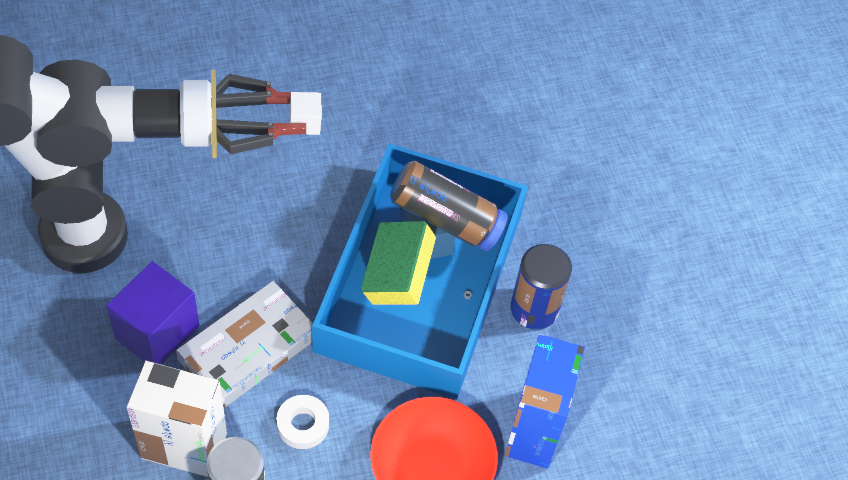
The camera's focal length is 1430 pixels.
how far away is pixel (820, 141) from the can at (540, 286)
0.56 metres
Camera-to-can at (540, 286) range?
1.81 metres
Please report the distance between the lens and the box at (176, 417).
1.64 metres
